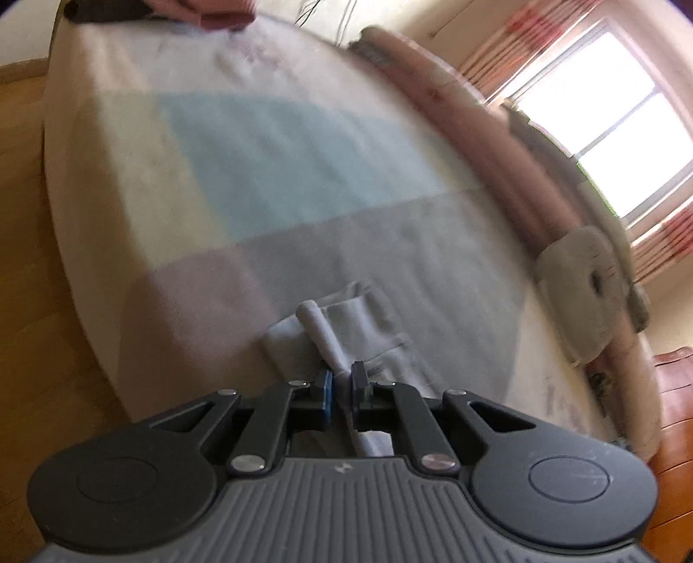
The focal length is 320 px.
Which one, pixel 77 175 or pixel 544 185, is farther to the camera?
pixel 544 185

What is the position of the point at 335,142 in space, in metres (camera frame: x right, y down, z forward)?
(-0.009, -0.171, 0.344)

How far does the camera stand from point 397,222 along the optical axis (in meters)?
0.328

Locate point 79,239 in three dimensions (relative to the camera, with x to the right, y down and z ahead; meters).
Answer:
(-0.144, -0.029, 0.131)

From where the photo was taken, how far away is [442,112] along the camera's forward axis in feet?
2.755

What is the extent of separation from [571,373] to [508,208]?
49.8 cm

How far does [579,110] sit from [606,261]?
2140 mm

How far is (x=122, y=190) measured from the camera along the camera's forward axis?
0.147 meters

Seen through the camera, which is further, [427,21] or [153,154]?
[427,21]

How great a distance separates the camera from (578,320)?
0.585 metres

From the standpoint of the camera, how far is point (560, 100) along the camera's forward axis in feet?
5.946

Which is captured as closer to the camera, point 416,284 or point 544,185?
point 416,284

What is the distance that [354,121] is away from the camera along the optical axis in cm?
42.5

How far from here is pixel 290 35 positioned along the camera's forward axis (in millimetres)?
548

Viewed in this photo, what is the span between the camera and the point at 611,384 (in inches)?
25.43

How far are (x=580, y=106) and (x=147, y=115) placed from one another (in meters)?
2.908

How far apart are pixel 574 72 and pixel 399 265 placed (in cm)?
286.6

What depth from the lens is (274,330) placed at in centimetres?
16.0

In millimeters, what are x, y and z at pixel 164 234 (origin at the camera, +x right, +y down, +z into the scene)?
(-97, -31, 154)

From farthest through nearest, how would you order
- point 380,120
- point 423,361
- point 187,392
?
point 380,120, point 423,361, point 187,392

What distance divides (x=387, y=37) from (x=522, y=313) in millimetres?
972

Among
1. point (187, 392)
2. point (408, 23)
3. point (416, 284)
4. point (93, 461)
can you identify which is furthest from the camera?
point (408, 23)

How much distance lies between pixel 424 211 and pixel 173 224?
0.318 metres
